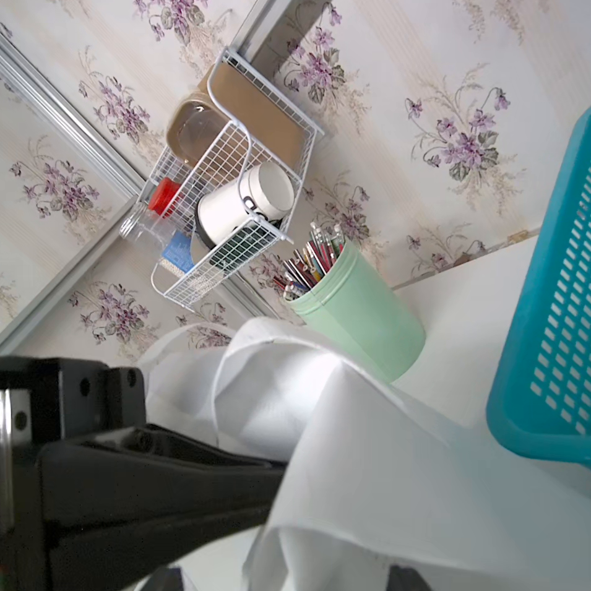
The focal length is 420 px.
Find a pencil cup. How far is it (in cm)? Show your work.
Location: (353, 309)
Edge pixels: (323, 276), (411, 364)
Apparent size = √((411 − 323)² + (364 − 276)²) = 124 px
Physical size ≈ 15.3 cm
Distance = focal length × physical size / apparent size = 420 × 15.3 / 124 = 51.8 cm
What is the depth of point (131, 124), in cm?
74.6
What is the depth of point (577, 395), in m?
0.267
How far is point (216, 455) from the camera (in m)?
0.159
